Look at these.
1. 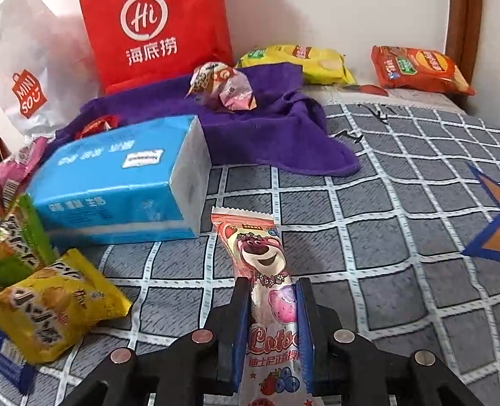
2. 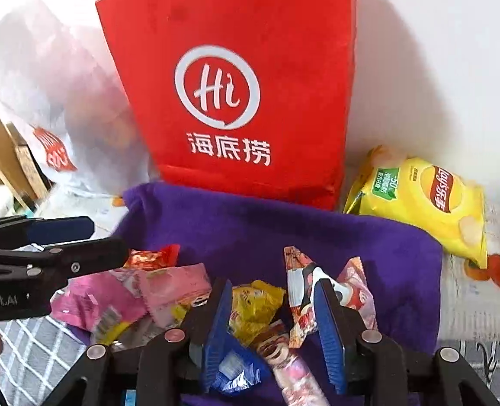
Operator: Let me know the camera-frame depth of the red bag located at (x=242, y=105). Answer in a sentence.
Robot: It's about 22.2 cm away.
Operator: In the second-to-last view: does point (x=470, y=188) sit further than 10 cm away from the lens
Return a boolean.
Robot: true
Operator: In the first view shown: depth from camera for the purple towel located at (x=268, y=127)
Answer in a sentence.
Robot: The purple towel located at (x=268, y=127) sits about 21.0 cm away.
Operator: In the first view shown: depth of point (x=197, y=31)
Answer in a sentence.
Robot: The depth is 33.4 cm.
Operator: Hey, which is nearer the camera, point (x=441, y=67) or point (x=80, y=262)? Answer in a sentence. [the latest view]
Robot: It's point (x=80, y=262).
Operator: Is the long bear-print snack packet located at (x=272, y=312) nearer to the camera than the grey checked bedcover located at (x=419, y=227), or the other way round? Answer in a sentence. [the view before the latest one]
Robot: The closer one is the long bear-print snack packet.
